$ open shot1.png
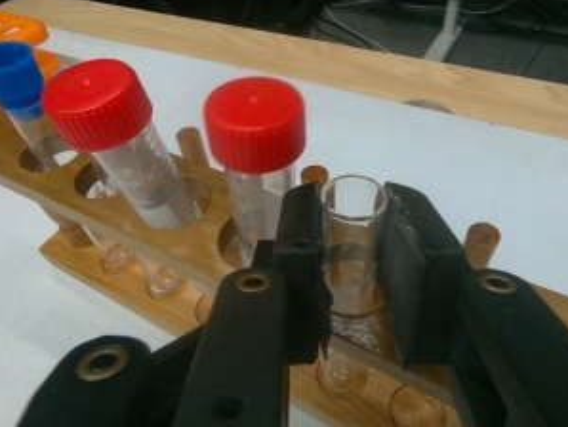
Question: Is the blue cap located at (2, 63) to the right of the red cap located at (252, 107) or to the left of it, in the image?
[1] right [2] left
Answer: 2

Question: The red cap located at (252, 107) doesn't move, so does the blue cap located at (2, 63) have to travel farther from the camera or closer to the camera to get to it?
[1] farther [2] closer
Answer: 2

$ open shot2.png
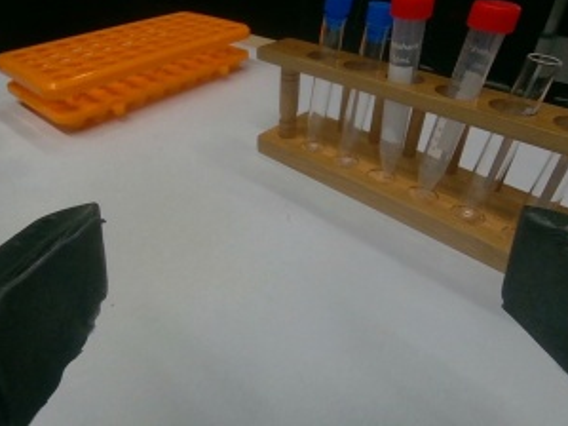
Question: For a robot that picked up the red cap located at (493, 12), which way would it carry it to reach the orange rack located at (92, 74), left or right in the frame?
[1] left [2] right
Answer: 1

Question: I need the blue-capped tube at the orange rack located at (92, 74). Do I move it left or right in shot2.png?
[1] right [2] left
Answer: 2

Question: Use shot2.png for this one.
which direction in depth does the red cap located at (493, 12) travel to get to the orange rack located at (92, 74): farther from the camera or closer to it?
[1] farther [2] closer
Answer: 1

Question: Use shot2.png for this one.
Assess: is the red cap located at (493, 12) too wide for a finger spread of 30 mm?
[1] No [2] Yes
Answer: 1

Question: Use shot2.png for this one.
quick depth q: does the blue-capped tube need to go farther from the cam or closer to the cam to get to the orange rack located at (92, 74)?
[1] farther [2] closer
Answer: 1

